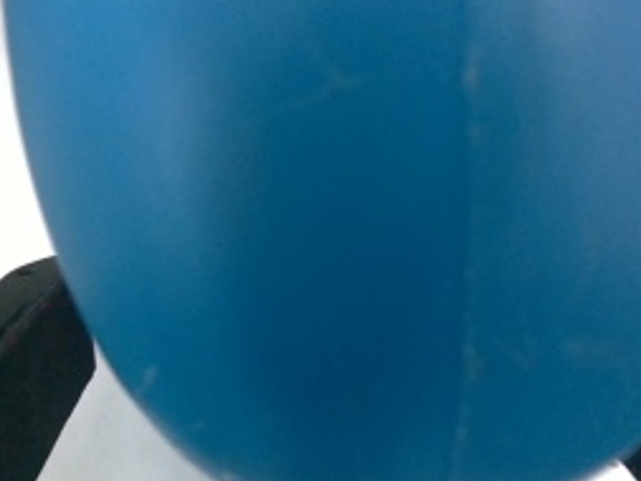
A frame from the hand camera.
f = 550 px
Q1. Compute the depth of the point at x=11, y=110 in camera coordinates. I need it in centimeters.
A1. 23.8 cm.

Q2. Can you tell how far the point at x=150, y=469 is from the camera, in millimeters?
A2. 164 mm.

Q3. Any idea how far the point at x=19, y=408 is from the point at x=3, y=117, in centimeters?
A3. 21.1 cm.

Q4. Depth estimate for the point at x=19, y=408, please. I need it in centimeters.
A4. 6.8 cm.

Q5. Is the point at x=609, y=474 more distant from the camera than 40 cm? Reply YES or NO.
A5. NO.

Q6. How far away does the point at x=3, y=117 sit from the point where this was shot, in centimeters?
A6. 23.5 cm.

